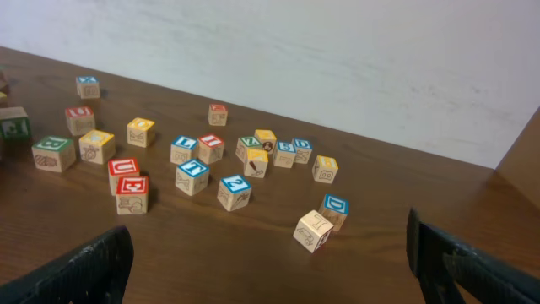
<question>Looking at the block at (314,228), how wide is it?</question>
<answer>3.9 cm</answer>
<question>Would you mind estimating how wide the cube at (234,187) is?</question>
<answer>4.0 cm</answer>
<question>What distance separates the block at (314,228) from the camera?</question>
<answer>30.6 cm</answer>
